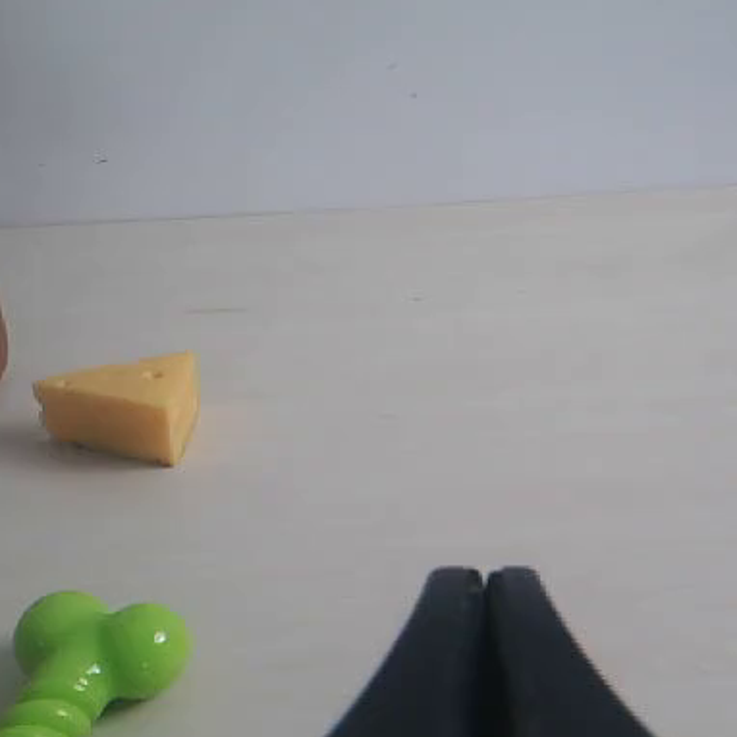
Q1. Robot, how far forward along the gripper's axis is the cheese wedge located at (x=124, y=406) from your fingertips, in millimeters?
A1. Roughly 287mm ahead of the tips.

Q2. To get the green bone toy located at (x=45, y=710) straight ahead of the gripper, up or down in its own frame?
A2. It's down.

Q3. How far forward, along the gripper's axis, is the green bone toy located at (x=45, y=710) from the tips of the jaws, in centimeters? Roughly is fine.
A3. I'd say 14cm.

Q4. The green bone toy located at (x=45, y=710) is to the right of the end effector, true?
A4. no

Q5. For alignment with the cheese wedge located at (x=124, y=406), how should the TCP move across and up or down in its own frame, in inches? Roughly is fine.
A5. Move the gripper 6in left and 3in down.

